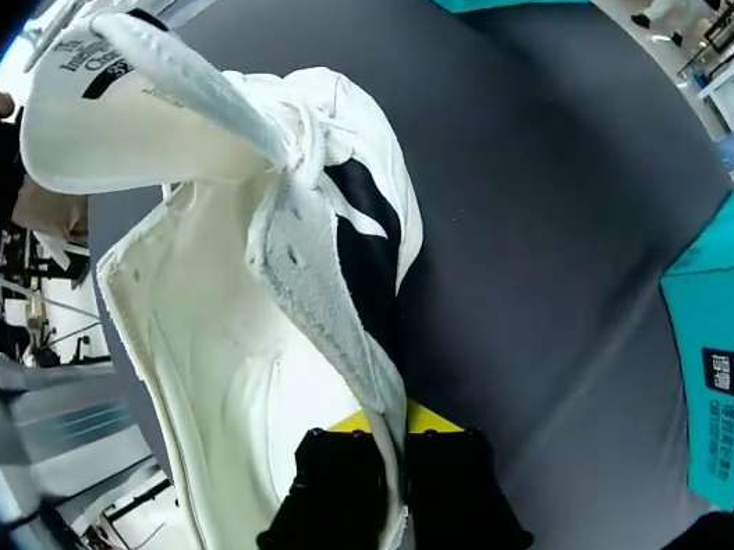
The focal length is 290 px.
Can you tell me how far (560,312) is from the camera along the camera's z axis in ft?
0.678

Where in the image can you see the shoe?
(229, 300)

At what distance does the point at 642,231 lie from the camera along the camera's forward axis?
19.3cm

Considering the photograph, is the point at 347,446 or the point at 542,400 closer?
the point at 347,446

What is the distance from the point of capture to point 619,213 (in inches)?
7.88

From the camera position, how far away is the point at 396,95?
253 millimetres

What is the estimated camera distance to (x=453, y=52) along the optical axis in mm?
248

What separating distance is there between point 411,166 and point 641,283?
251 millimetres

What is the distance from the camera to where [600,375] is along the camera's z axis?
0.192 m

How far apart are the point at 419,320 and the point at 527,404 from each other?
0.121 metres

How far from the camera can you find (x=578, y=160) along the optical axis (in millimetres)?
213

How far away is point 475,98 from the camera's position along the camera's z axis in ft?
0.780

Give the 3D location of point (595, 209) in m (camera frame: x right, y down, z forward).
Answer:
(0.209, -0.066, 0.206)

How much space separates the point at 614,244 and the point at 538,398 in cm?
16.2

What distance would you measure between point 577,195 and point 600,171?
47 millimetres

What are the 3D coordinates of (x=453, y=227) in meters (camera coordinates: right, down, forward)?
(0.070, -0.040, 0.231)

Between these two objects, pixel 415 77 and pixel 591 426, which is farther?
pixel 415 77
